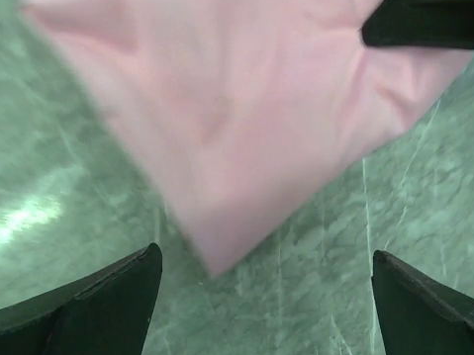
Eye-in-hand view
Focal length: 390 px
Q: how far forward along the tool axis is the cloth at [237, 82] relative to the finger tips
In centimeters, please. Digits only.
A: 13.0
Q: Which direction, left or right, aligns the end effector with the cloth at [237, 82]?
A: left
